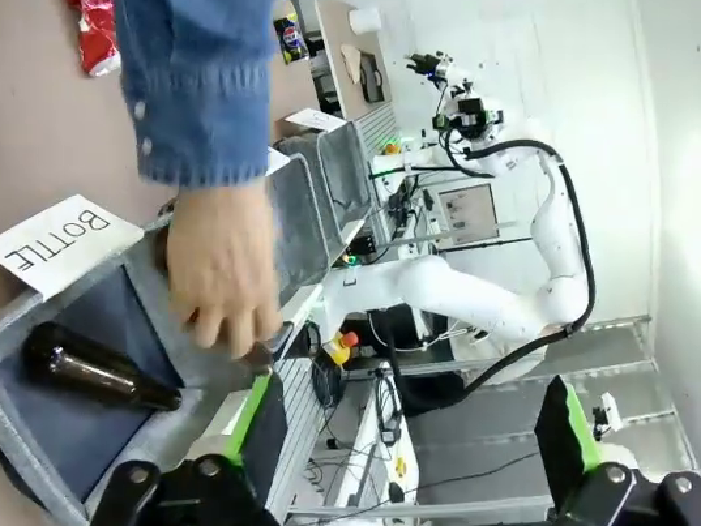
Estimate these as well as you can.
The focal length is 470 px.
**quick check: the spot at pixel 428,33 or the spot at pixel 282,63 closer to cam? Answer in a sentence.**
Out of the spot at pixel 428,33 and the spot at pixel 282,63, closest to the camera is the spot at pixel 282,63.

**Please report the distance between the lens and the spot at pixel 226,197. No need to be exact. Answer in a sentence.**
Relative to the camera, the spot at pixel 226,197 sits at a depth of 31 cm.

**Is the spot at pixel 139,329 set back farther from the camera than the point located at 289,37? Return a boolean.**
false

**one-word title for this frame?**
Sorting

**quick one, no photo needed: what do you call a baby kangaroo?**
A joey

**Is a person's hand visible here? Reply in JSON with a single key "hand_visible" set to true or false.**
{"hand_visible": true}

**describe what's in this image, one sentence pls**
A hand in a denim sleeve reaches over a grey bin holding a dark glass bottle, with green-and-black gripper fingers in front and a white robot arm in the background.

